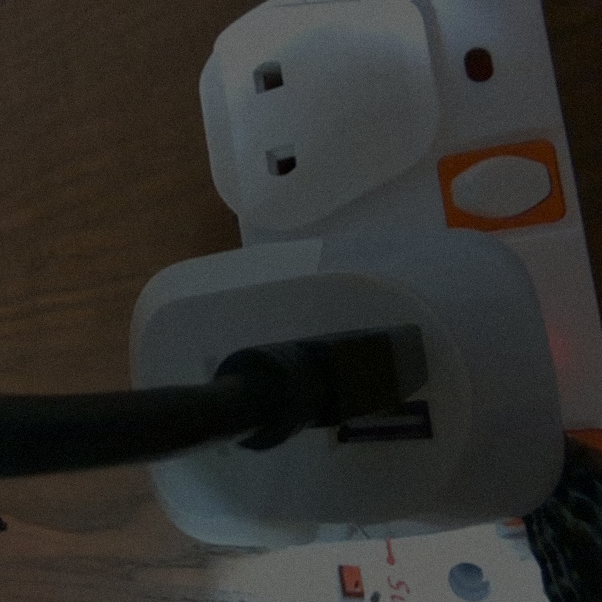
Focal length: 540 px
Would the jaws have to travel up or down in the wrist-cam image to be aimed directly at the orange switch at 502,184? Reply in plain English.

Looks like up.

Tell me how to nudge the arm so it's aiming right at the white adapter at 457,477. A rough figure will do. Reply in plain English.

0.03 meters to the right and 0.02 meters up.

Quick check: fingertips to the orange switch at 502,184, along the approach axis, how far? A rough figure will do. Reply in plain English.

Roughly 0.03 meters ahead of the tips.

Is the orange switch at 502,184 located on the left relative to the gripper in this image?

No

